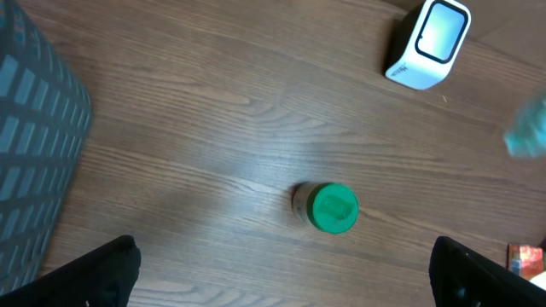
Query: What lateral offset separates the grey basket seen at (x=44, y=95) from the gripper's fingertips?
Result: 0.189 metres to the left
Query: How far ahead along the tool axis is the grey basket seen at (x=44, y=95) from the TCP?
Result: approx. 0.153 metres
